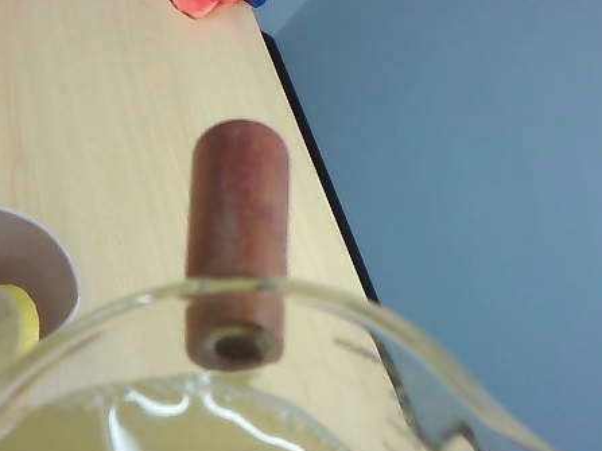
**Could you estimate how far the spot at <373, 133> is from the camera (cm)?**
212.4 cm.

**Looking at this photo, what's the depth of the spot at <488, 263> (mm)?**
1728 mm.

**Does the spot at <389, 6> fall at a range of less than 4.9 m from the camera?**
Yes.

